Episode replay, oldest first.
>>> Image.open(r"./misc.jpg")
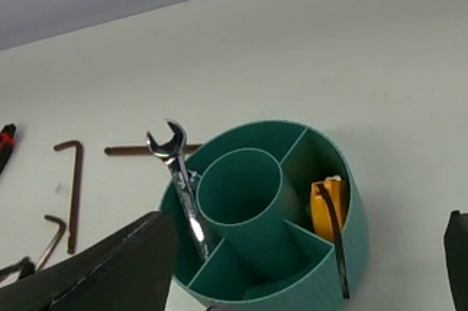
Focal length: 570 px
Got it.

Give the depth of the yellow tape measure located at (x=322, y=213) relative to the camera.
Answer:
about 390 millimetres
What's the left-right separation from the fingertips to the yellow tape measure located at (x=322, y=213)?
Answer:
right: 10 millimetres
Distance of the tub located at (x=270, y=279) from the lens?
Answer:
about 434 millimetres
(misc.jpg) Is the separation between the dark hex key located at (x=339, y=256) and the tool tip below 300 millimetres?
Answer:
yes
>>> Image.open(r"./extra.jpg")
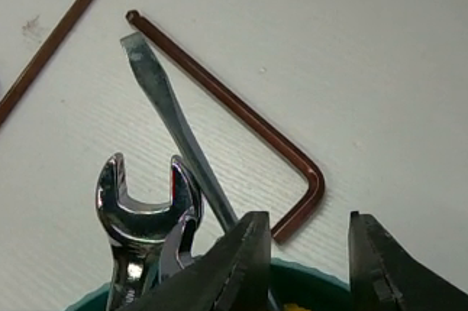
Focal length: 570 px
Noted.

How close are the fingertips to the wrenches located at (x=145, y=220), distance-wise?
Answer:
about 42 millimetres
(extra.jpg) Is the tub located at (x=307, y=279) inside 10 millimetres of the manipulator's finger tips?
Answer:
no
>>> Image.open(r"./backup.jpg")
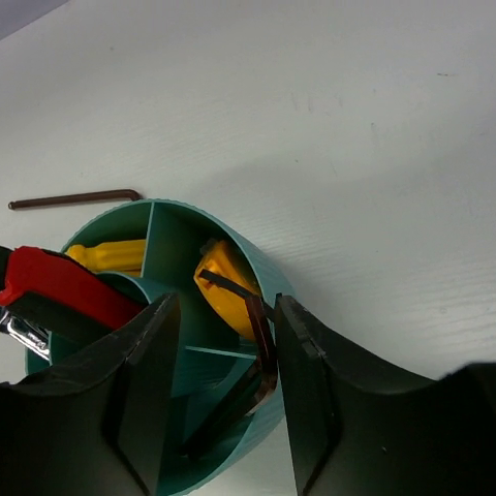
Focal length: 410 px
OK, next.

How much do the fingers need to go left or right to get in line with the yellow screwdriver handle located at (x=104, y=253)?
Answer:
left: 69 millimetres
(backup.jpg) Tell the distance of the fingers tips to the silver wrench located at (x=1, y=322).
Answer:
about 142 millimetres
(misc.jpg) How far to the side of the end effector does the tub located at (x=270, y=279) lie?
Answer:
left: 29 millimetres
